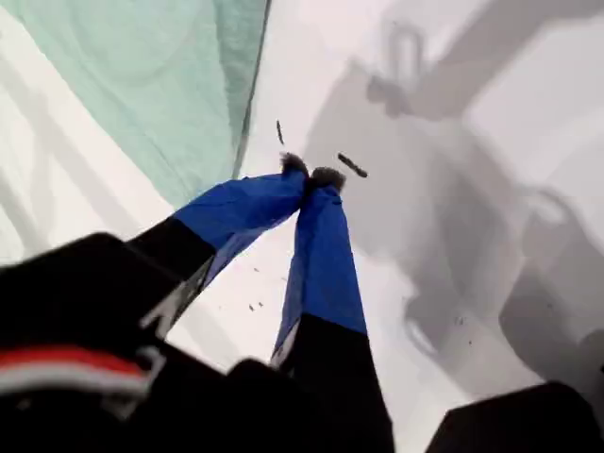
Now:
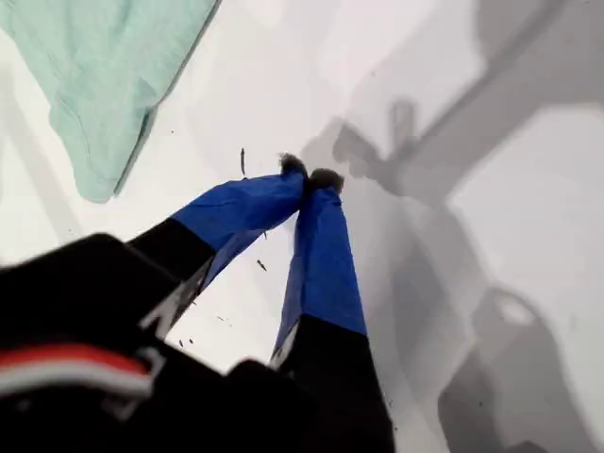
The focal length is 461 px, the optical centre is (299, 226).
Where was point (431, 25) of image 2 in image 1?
out of view
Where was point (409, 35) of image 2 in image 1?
out of view
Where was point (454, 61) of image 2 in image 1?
out of view
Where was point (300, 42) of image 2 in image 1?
out of view
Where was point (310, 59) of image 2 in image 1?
out of view
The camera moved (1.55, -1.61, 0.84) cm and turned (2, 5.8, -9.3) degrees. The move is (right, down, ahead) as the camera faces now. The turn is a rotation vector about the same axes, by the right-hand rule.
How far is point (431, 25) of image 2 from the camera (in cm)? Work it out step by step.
Match in image 1: out of view, so can't triangulate
Estimated depth ≈ 12.9 cm
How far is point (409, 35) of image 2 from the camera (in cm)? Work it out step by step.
Match in image 1: out of view, so can't triangulate
Estimated depth ≈ 13.3 cm
